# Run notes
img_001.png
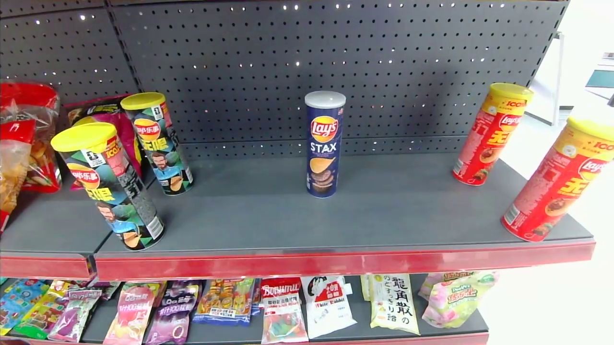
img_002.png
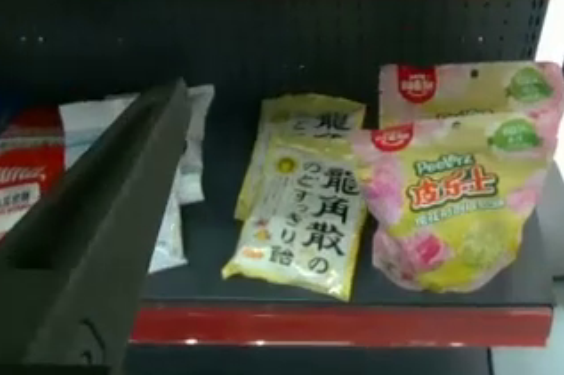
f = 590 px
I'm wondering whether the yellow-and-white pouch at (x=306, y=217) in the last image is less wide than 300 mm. yes
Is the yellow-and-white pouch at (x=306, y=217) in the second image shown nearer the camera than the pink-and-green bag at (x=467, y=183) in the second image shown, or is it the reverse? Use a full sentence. Looking at the yellow-and-white pouch at (x=306, y=217) in the second image shown and the pink-and-green bag at (x=467, y=183) in the second image shown, what sits nearer the lens is the pink-and-green bag.
